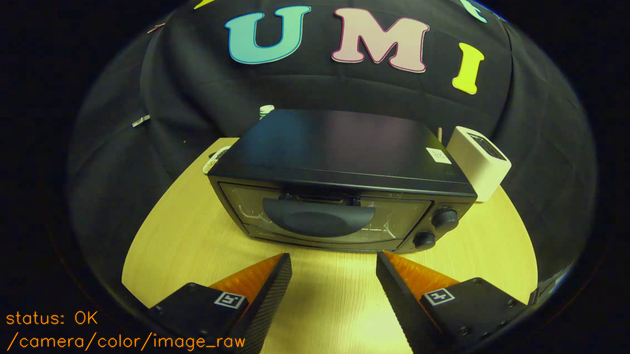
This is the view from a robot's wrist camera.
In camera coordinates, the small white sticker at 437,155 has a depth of 203 mm.
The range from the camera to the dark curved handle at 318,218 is 172 mm.
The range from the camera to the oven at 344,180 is 170 mm.
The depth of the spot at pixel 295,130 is 255 mm.
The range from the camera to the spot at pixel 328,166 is 186 mm.
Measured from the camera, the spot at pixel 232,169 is 188 mm away.
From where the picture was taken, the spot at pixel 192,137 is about 780 mm away.
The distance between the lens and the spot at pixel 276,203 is 185 mm.
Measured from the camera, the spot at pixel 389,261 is 118 mm away.
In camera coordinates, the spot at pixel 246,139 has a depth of 240 mm.
